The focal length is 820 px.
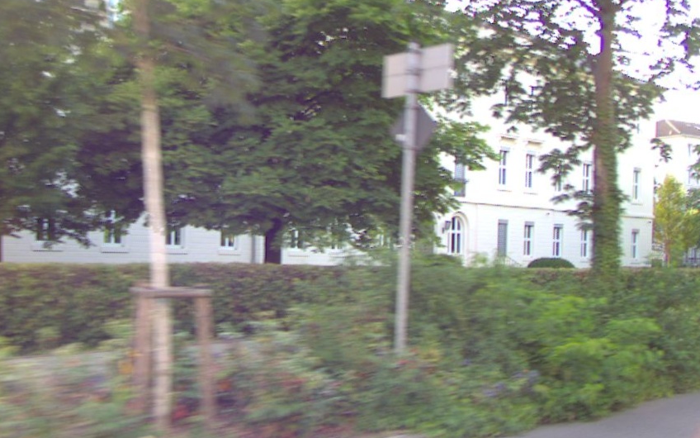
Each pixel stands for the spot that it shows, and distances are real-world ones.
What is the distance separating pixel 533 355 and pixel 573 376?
0.44 meters

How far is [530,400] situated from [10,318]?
22.3 ft

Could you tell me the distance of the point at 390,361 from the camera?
7.79 m

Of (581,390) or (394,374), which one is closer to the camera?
(394,374)

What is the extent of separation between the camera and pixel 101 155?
18.5 meters

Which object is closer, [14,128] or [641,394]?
[641,394]

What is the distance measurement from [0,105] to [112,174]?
4.73 m

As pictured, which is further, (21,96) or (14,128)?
(14,128)

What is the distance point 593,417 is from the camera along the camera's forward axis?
29.4ft

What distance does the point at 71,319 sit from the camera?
1157 cm

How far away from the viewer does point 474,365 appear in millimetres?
8484

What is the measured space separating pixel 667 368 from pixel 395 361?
5.24 meters

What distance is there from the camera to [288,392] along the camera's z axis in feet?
23.9

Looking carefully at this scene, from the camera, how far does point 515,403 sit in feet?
27.6

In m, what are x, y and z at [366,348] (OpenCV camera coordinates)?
(0.15, 1.24, 8.33)

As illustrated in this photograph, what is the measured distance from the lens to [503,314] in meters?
9.41

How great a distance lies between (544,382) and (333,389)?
8.22 ft

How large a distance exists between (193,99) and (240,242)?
1878 cm

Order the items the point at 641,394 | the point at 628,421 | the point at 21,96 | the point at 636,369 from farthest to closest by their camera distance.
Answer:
the point at 21,96 → the point at 641,394 → the point at 636,369 → the point at 628,421

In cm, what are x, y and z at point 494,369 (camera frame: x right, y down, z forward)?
(138, 144, 852)

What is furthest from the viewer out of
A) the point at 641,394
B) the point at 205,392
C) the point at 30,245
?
the point at 30,245

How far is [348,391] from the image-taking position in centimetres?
767

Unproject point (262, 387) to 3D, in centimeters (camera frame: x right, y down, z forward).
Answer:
(-69, 130, 654)
